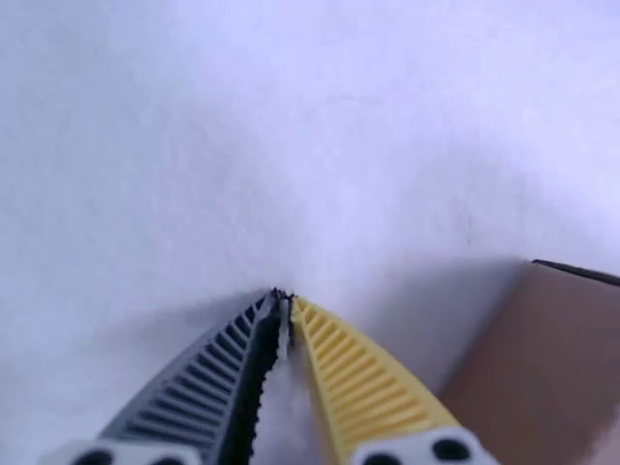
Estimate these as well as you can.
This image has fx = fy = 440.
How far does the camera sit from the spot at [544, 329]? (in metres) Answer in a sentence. I'd say 0.128 m.
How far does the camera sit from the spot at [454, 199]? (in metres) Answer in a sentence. I'd say 0.147 m.
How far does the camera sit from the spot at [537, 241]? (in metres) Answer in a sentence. I'd say 0.151 m.
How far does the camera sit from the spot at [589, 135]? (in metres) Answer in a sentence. I'd say 0.149 m.
